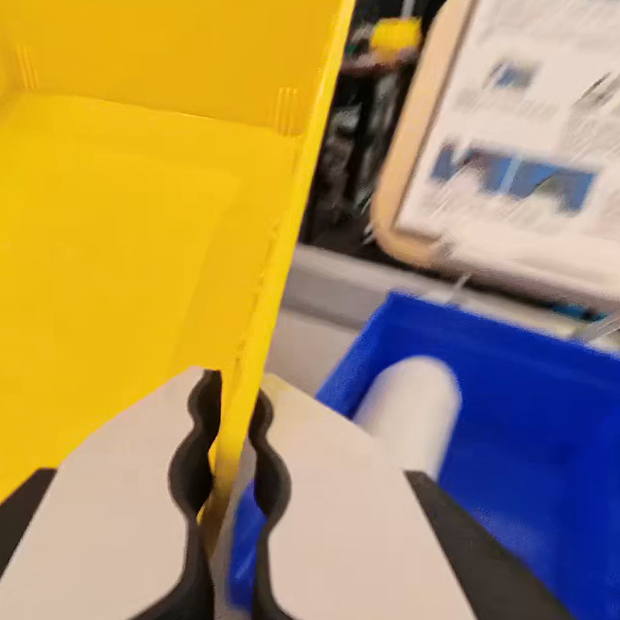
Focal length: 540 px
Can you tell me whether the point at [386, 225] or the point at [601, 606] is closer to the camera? The point at [601, 606]
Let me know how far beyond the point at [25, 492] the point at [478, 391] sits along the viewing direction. Around 410 mm
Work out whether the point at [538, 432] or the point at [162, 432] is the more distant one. The point at [538, 432]
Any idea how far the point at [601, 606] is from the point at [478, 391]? Around 204 mm
